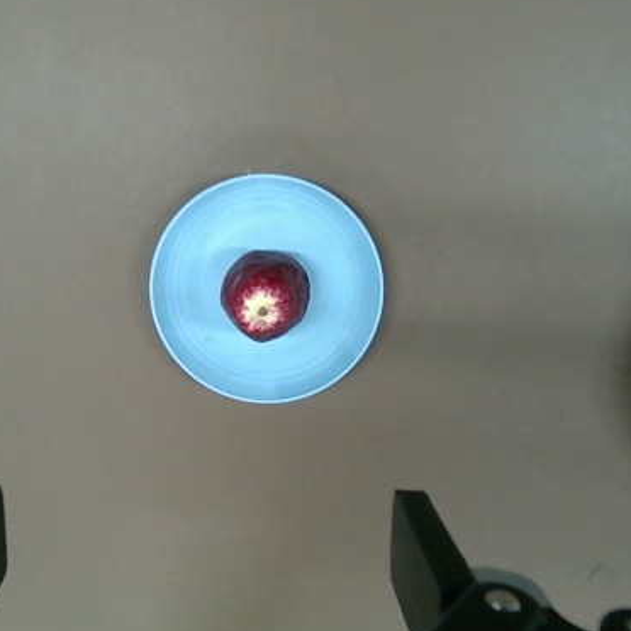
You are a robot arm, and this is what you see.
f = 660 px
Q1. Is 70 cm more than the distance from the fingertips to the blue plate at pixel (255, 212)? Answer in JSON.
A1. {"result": true}

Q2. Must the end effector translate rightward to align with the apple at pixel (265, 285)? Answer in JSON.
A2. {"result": true}

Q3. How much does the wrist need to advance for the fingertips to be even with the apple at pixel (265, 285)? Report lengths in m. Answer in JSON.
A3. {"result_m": 0.342}

